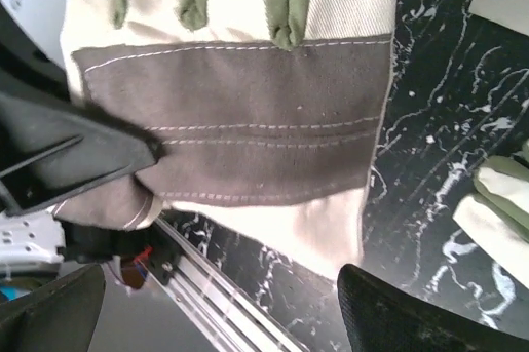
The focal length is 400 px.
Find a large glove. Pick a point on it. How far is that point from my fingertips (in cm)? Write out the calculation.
Where the fingertips would meet: pixel (220, 272), depth ≈ 14.9 cm
Large glove: pixel (253, 70), depth ≈ 15.3 cm
Forward = object depth - fingertip depth = 15.3 - 14.9 = 0.4 cm
Right of the fingertips ≈ 1.2 cm
Down from the fingertips ≈ -7.6 cm
Straight-line distance = sqrt(forward^2 + right^2 + down^2) = sqrt(0.4^2 + 1.2^2 + (-7.6)^2) = 7.7 cm
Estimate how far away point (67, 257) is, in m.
0.543
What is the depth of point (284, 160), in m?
0.171
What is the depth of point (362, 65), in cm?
14.5
